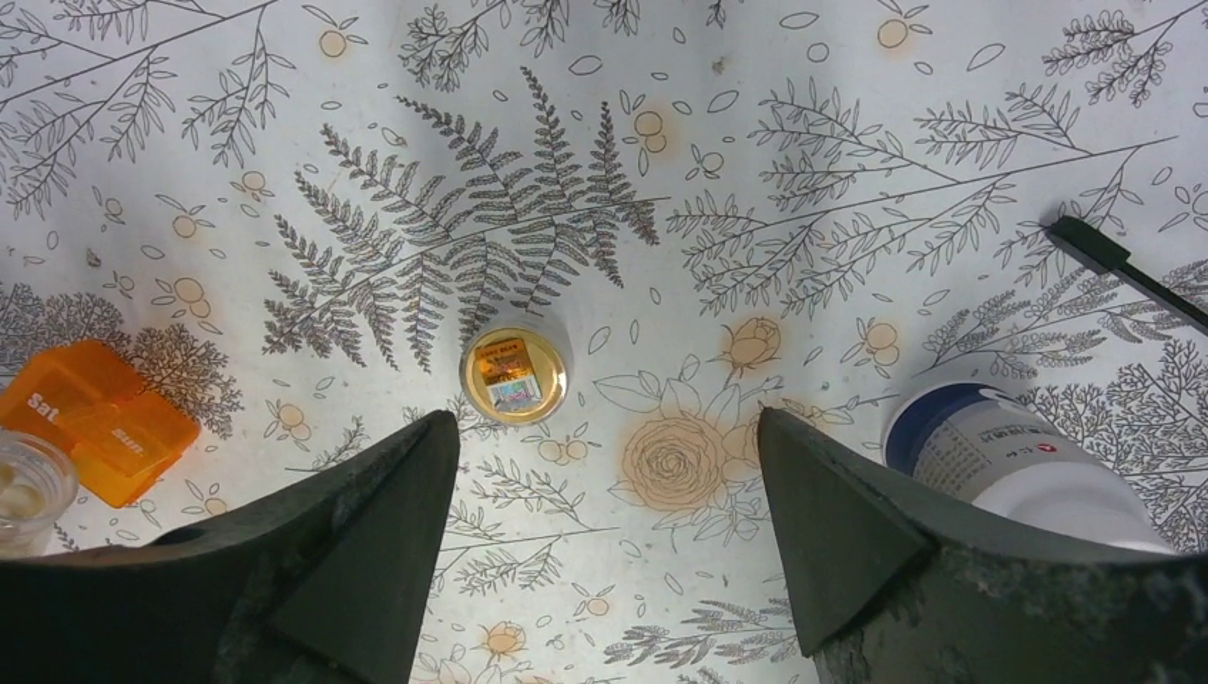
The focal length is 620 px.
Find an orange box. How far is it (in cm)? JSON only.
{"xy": [77, 399], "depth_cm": 22.4}
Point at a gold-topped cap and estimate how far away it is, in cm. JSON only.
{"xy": [539, 362], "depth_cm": 21.6}
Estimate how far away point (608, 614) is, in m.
0.27
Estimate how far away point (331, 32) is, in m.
0.20
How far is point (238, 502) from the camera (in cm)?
26.2
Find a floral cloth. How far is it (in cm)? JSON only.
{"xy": [748, 184], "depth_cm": 20.4}
